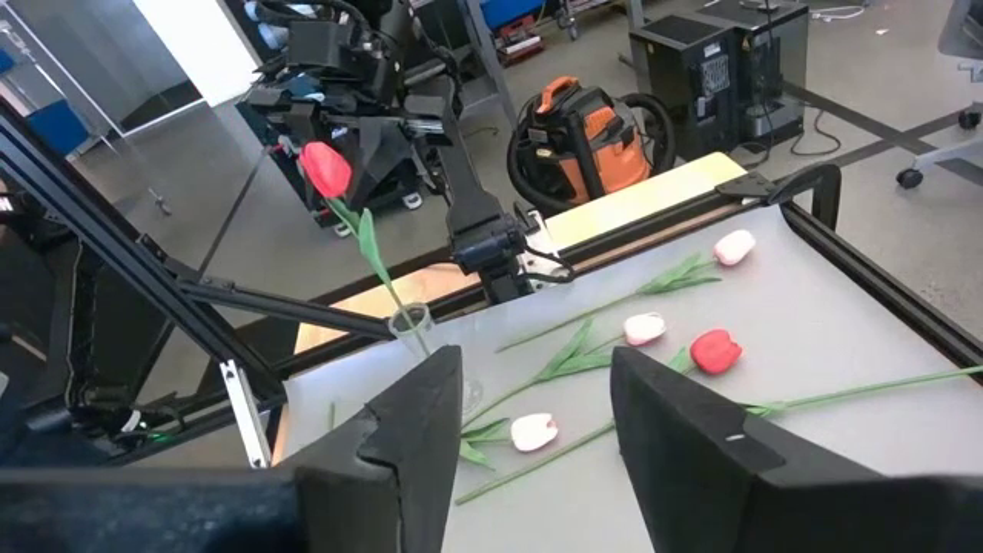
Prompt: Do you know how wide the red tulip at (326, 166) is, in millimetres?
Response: Roughly 33 millimetres.

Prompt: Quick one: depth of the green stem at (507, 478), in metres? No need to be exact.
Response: Roughly 0.50 metres.

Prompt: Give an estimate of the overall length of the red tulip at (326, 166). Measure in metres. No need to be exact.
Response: Roughly 0.05 metres.

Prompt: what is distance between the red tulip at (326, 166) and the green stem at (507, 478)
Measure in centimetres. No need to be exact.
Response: Roughly 34 centimetres.

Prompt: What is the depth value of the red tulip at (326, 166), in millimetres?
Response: Roughly 409 millimetres.

